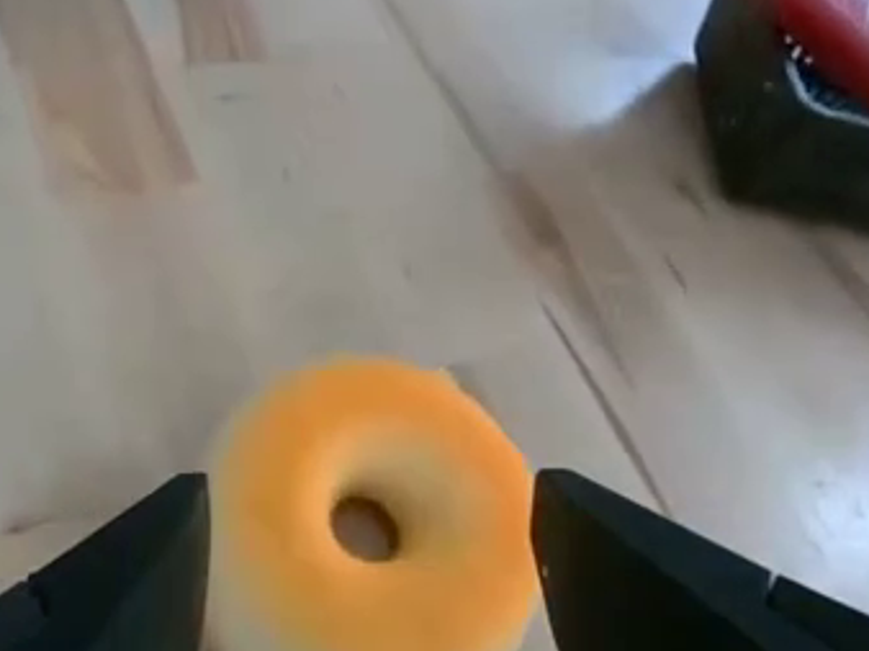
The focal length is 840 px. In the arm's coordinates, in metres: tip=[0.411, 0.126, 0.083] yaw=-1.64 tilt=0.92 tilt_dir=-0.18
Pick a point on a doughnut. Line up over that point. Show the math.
Doughnut: at (371, 639)
Going straight down, the gripper lands at: (318, 645)
Gap right in the picture ~ 0.011 m
Gap up in the picture ~ 0.002 m
Picture right, in the arm's axes = (cos(yaw), sin(yaw)) = (cos(-1.64), sin(-1.64)) = (-0.069, -0.998)
Picture up, in the arm's axes = (-sin(yaw), cos(yaw)) = (0.998, -0.069)
Move = gap right * picture right + gap up * picture up = 0.011 * (-0.069, -0.998) + 0.002 * (0.998, -0.069) = (0.001, -0.011) m
New position = tip + move = (0.411, 0.126) + (0.001, -0.011) = (0.412, 0.115) m
Distance to move = sqrt(0.001**2 + (-0.011)**2) = 0.011 m
Lined up to begin with (within 0.02 m)? 0.011 < 0.02, so yes
